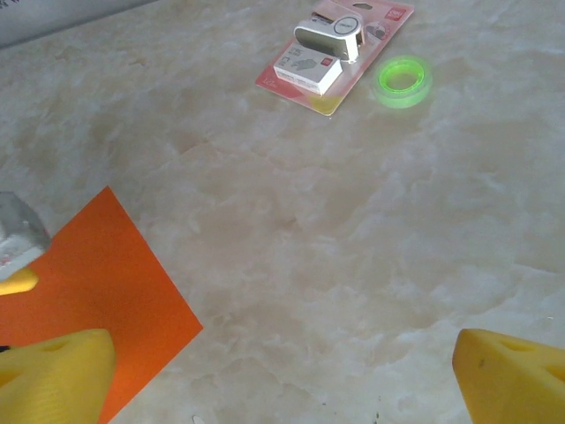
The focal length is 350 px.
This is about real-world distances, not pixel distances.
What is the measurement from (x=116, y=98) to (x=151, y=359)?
1.015 feet

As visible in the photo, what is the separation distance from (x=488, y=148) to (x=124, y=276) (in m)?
0.312

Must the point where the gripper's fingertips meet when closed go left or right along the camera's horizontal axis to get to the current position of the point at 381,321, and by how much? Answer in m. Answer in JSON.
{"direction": "right", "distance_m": 0.064}

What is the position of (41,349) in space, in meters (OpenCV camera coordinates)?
(-0.055, 0.030, 0.078)

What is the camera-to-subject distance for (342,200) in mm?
268

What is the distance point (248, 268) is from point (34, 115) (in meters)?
0.401

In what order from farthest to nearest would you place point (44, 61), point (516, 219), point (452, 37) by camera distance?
point (44, 61) → point (452, 37) → point (516, 219)

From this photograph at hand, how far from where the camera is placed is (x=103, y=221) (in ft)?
1.122

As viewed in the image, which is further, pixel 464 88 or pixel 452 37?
pixel 452 37

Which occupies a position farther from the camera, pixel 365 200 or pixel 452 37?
pixel 452 37

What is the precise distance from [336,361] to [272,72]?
0.268m

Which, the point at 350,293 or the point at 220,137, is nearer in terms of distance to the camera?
the point at 350,293

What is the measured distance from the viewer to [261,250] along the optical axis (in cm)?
27.3

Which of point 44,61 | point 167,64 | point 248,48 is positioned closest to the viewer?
point 248,48

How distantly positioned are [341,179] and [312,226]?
0.145 ft

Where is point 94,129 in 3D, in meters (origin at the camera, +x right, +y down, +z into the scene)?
(-0.221, -0.102, 0.405)

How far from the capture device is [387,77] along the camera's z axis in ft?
0.957

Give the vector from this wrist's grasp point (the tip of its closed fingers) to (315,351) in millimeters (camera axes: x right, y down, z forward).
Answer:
(21, 55, 138)

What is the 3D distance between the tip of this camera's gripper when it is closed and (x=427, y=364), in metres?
0.153

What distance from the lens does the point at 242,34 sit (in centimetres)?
38.7

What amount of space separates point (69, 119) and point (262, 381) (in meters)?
0.397

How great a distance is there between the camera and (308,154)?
0.295m

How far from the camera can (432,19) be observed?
0.311 meters

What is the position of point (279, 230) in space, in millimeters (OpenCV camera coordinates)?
(-3, 11, 276)

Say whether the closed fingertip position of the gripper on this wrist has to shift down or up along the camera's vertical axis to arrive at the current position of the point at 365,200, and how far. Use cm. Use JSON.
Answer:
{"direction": "up", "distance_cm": 4.7}

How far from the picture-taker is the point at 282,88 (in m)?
0.329

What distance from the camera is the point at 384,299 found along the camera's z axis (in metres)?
0.230
